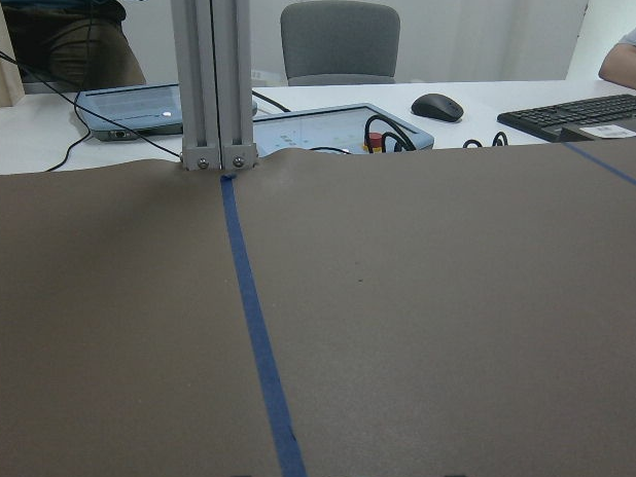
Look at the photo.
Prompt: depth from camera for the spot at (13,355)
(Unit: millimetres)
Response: Looks like 251 millimetres.

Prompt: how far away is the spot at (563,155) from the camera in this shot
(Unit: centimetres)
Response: It's about 53.2 centimetres away.

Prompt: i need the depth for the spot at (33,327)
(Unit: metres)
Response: It's 0.270 metres away.

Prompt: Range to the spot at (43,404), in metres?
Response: Maybe 0.225 metres.

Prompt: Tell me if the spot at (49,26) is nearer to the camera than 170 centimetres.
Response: yes

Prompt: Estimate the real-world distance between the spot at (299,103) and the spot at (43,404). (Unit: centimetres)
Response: Roughly 86.2 centimetres in a straight line.

